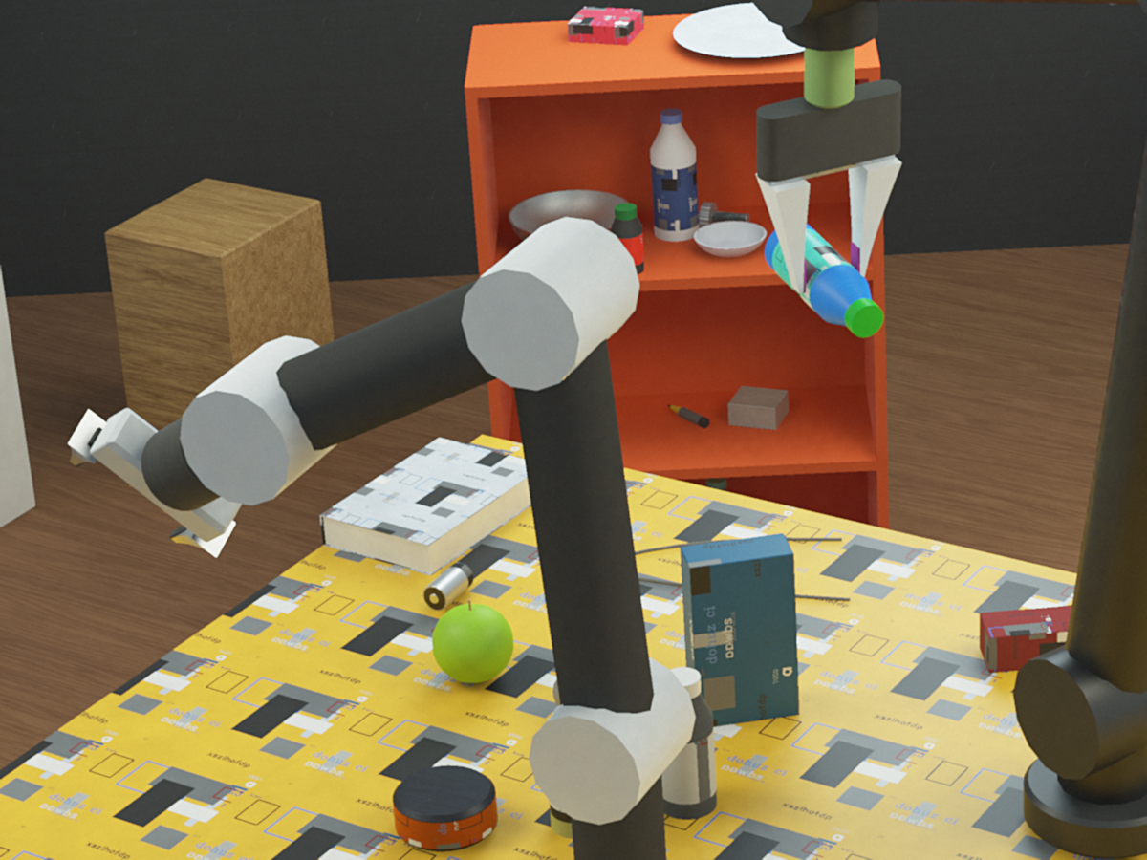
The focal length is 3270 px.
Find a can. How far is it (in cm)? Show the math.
Location: (444, 807)
Edge pixels: (393, 808), (496, 808)
Size in pixels = 496 - 393 = 103 px
Physical size ≈ 8.4 cm
Depth = focal length × physical size / size in pixels = 3270 × 8.4 / 103 = 266.7 cm
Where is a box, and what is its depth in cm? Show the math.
Location: (742, 627)
Edge pixels: (736, 539), (745, 721)
Size in pixels = √((745 - 736)² + (721 - 539)²) = 182 px
Physical size ≈ 16.4 cm
Depth = focal length × physical size / size in pixels = 3270 × 16.4 / 182 = 294.7 cm
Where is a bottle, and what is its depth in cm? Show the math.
Location: (830, 285)
Edge pixels: (805, 301), (845, 260)
Size in pixels = √((845 - 805)² + (301 - 260)²) = 57 px
Physical size ≈ 4.8 cm
Depth = focal length × physical size / size in pixels = 3270 × 4.8 / 57 = 275.4 cm
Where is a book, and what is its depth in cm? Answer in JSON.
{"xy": [429, 506], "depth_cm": 314.5}
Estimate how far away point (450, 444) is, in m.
3.266
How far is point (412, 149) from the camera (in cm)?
593.8
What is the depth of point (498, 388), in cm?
453.0
